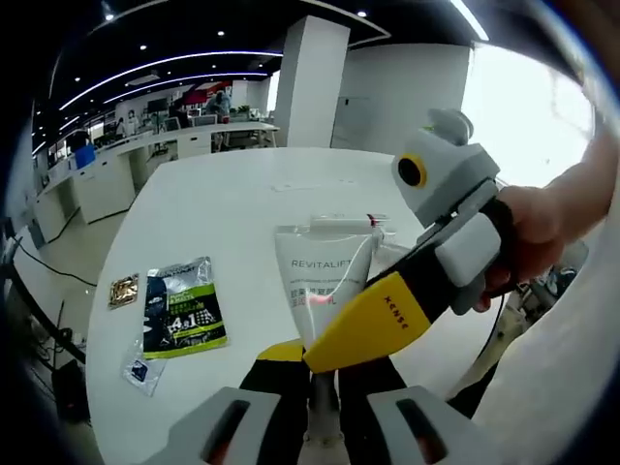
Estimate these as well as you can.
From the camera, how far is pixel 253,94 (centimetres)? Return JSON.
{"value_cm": 462}
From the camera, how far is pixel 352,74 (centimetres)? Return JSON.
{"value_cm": 264}
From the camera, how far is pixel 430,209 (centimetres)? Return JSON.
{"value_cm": 14}
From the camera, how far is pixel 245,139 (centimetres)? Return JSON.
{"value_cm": 280}
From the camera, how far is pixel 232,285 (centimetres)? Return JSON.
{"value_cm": 27}
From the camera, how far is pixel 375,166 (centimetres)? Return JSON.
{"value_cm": 94}
